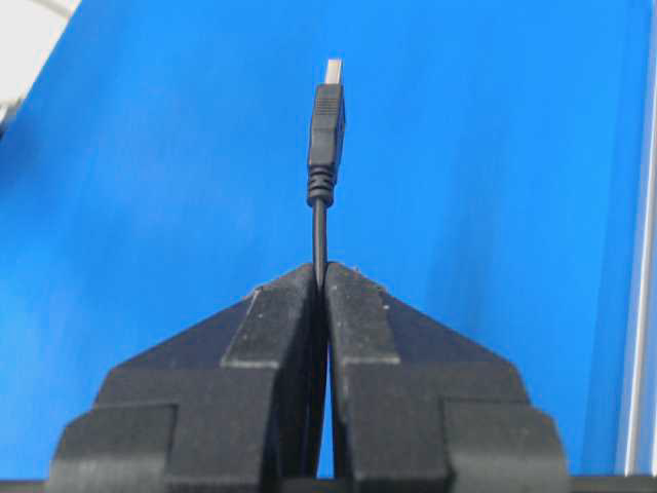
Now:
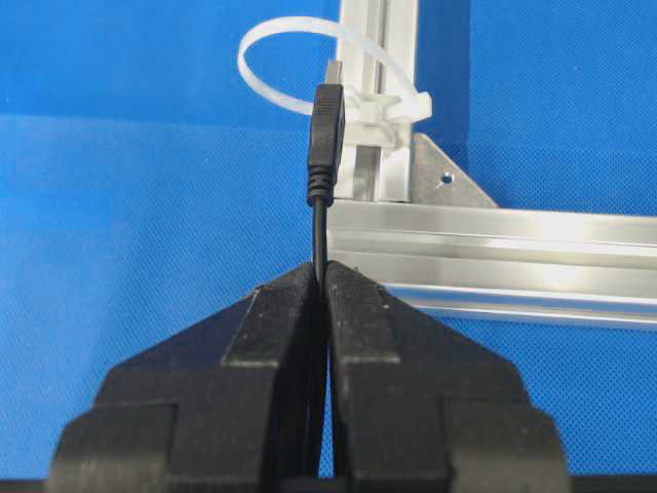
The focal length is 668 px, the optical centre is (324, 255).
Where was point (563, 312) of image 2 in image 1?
out of view
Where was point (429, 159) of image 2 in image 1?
out of view
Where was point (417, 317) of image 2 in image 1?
on the gripper
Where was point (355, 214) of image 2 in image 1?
out of view
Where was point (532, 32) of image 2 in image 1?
out of view
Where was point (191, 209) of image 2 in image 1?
out of view
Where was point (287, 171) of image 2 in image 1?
out of view
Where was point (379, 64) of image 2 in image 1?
out of view
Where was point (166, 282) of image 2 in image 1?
out of view
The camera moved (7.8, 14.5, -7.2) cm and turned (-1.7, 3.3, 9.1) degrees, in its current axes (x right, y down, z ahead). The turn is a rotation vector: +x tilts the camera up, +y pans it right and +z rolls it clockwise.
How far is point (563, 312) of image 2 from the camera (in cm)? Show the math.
In image 1: out of view, so can't triangulate
Depth by eye ≈ 20.8 cm
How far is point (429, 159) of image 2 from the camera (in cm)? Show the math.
In image 1: out of view, so can't triangulate
Depth by eye ≈ 22.8 cm
